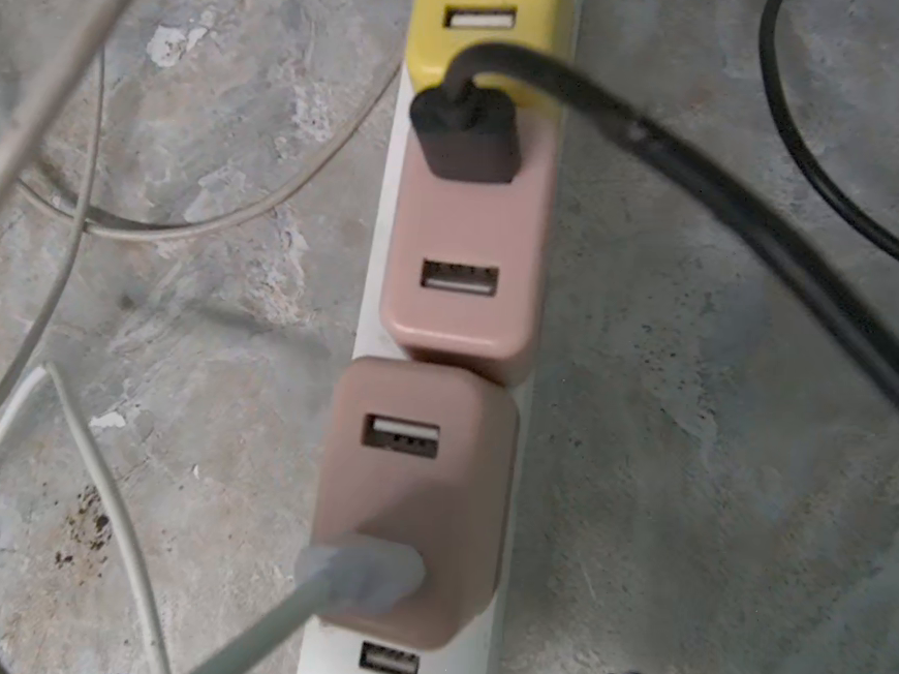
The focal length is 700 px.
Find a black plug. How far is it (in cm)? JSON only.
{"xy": [462, 125], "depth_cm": 10.3}
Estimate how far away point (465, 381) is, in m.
0.11
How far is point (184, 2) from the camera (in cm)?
22.6
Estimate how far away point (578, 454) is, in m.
0.17
